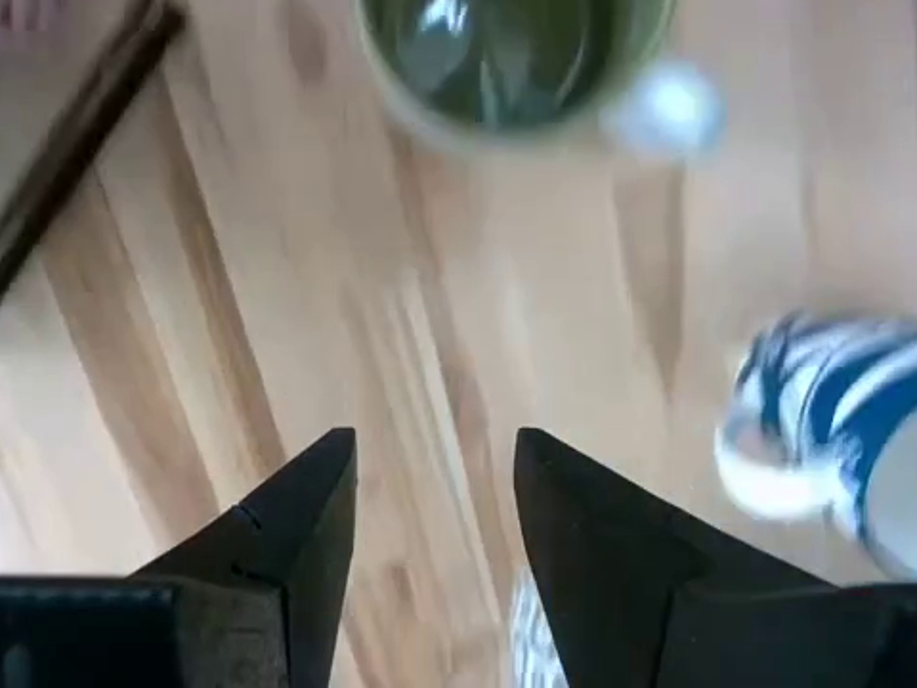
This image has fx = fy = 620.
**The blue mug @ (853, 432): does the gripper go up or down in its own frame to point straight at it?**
down

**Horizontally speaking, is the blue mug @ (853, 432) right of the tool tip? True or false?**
true

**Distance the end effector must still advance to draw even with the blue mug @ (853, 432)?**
7.9 centimeters

